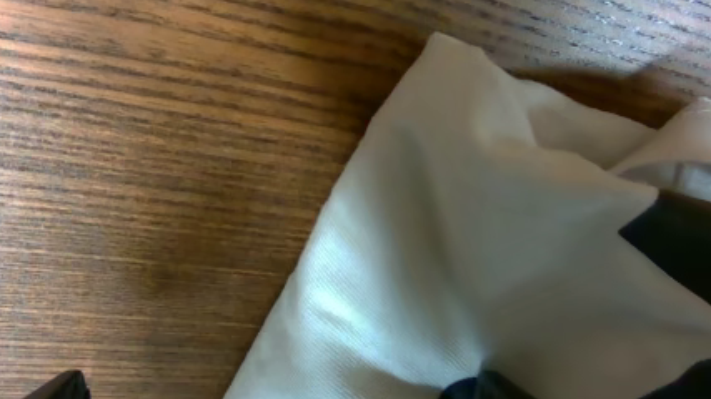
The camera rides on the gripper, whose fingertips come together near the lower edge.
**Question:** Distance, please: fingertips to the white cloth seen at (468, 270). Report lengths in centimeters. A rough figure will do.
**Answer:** 4 cm

